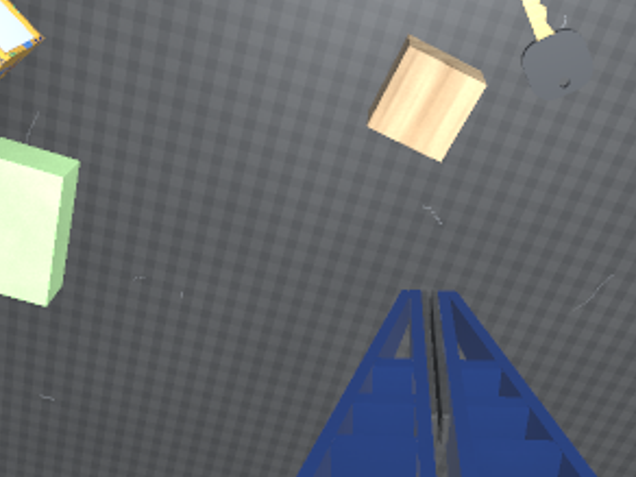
Report the depth value at the block at (425, 99). Use inches. Number only. 9.6
Could you estimate how far the key at (552, 51) is from the camera, in inches? Number only. 9.7
distance from camera to the point at (125, 27), in inches? Number only. 10.3
Between the block at (425, 99) and the key at (552, 51), how far is it, in inches? Number only. 1.9
How far are the point at (125, 27) and the point at (155, 258) from each other, in inches? Number only. 3.9
